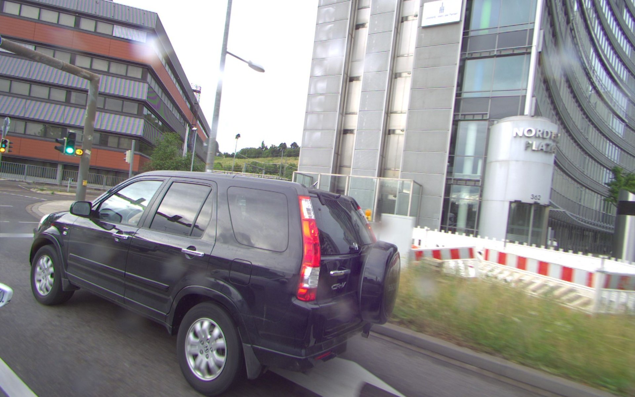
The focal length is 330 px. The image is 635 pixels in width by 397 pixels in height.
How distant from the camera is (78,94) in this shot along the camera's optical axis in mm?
38573

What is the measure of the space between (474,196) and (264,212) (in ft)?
55.3

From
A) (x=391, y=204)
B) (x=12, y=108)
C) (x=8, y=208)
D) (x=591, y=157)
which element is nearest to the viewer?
(x=8, y=208)

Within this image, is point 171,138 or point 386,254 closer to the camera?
point 386,254

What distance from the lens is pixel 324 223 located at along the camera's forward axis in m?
2.30

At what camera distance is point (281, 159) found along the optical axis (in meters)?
51.1

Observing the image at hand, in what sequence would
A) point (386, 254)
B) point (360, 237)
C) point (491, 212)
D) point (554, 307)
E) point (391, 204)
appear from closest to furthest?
1. point (360, 237)
2. point (386, 254)
3. point (554, 307)
4. point (491, 212)
5. point (391, 204)

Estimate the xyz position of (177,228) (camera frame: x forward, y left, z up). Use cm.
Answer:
(306, 133, -19)

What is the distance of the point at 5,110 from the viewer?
3423 cm

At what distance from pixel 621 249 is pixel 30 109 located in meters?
52.4

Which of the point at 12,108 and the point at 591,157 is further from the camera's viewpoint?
the point at 591,157

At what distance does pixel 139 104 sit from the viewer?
1475 inches

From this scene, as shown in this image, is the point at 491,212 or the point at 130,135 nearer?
the point at 491,212

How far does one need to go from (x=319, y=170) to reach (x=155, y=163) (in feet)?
79.1

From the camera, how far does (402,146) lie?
19949 millimetres

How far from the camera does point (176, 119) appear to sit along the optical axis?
53.3 metres

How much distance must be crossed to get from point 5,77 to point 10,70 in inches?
30.9

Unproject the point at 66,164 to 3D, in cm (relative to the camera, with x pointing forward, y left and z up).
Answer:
(3563, 2757, 450)

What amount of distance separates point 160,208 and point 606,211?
55282 mm

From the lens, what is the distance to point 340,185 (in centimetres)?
2192

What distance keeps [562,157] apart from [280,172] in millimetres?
35504

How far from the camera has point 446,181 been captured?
18.7 meters

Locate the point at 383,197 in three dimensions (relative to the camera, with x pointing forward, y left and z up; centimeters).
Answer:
(2047, -406, 64)
